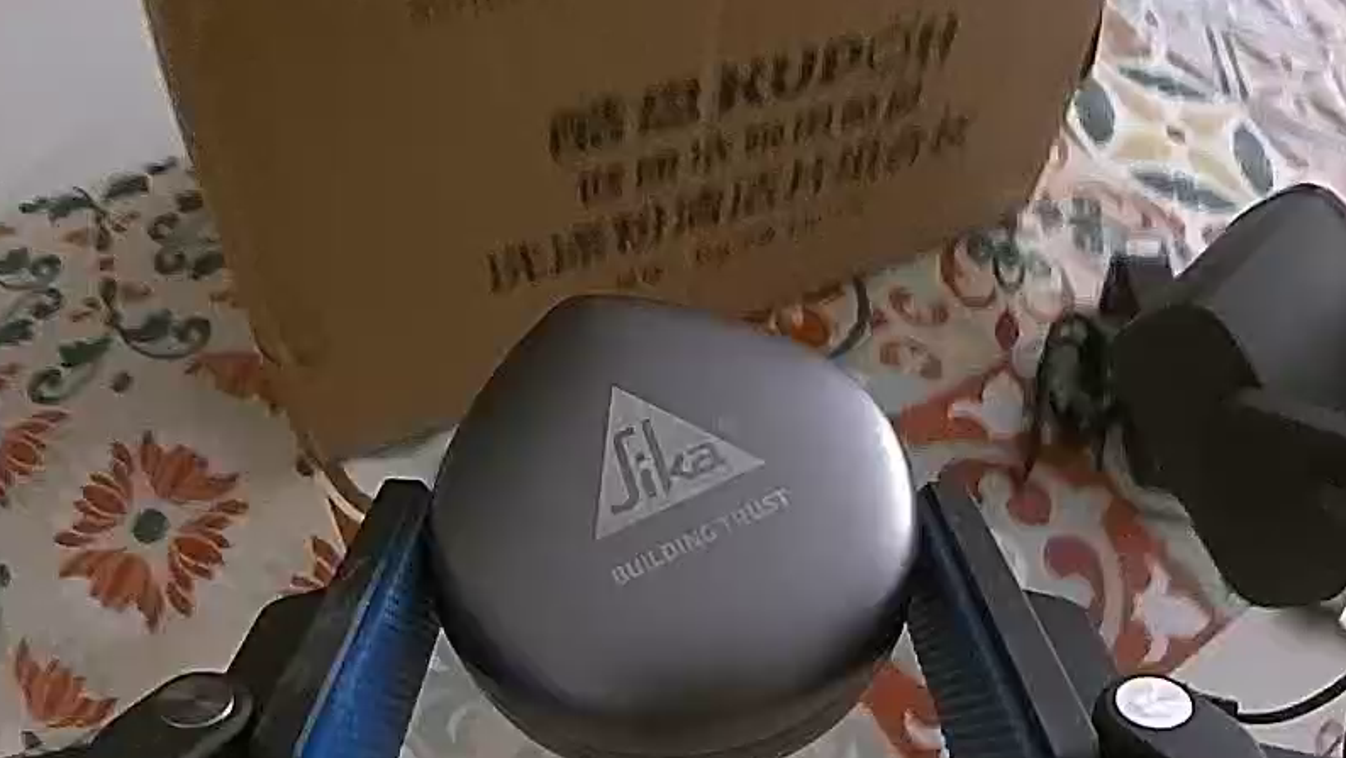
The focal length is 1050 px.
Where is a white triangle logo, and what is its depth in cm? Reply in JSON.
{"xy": [661, 470], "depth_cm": 10.5}
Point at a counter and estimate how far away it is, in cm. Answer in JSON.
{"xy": [126, 531], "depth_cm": 23.3}
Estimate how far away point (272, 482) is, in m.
0.247
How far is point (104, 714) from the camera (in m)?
0.198
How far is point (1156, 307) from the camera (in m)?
0.137
